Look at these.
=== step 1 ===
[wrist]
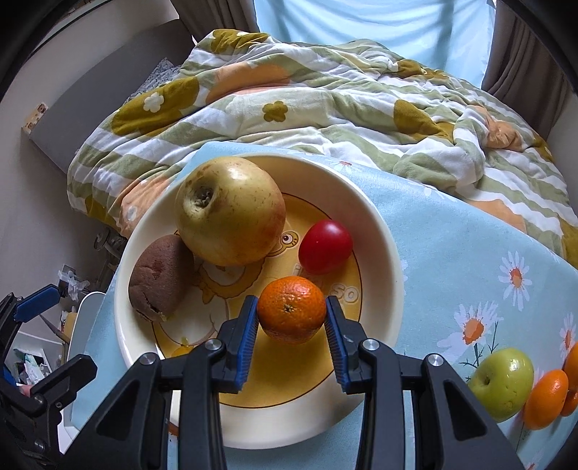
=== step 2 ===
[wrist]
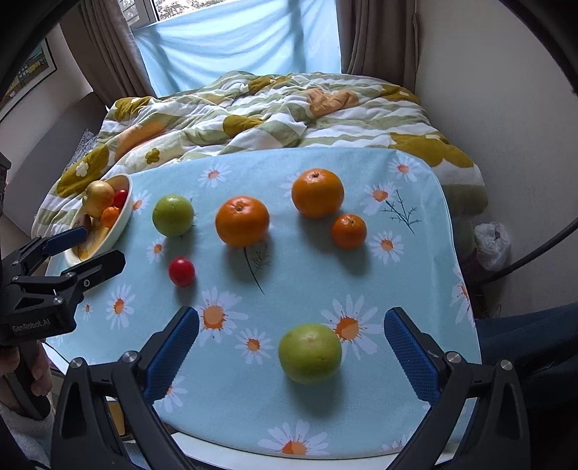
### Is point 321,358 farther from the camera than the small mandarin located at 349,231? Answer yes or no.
no

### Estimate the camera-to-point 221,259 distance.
9.7 inches

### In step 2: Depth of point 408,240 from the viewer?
9.1 inches

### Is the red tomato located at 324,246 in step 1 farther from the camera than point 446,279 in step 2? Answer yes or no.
no

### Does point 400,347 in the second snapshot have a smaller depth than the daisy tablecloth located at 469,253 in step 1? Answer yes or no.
yes

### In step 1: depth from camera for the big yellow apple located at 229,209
4.3 inches

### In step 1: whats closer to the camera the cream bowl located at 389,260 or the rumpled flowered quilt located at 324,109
the cream bowl

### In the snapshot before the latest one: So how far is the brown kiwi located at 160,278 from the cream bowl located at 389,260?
5.5 inches

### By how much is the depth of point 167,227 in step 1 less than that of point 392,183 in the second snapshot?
4.1 inches

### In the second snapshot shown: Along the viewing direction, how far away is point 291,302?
8.4 inches

